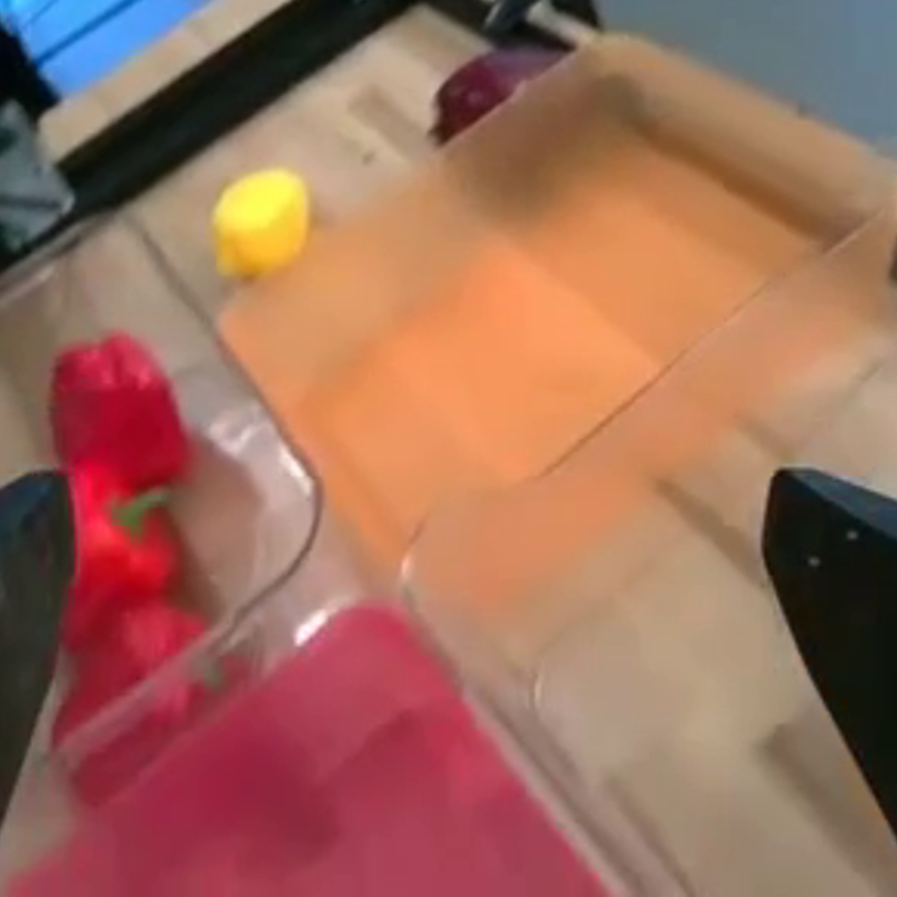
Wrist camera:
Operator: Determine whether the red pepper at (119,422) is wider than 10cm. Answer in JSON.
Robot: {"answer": false}
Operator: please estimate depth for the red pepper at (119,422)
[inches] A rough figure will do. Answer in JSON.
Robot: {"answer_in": 18}
